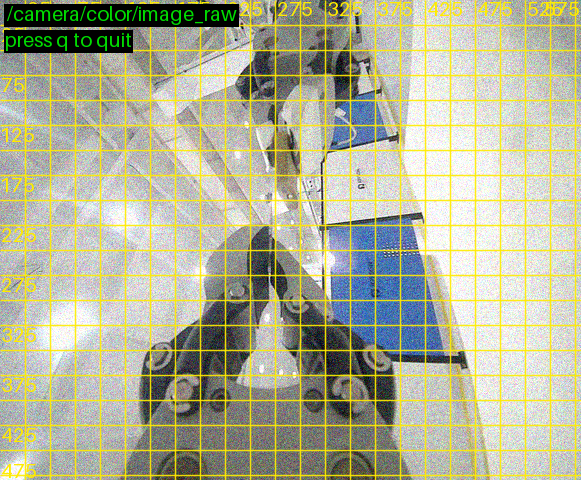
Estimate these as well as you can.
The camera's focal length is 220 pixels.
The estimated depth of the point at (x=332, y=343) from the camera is 0.07 m.
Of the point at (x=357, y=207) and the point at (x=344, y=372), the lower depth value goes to the point at (x=344, y=372).
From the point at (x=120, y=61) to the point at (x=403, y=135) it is 3.56 m.
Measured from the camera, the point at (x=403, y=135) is 3.00 m away.
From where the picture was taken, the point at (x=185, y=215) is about 3.39 m away.
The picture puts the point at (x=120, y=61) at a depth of 2.26 m.
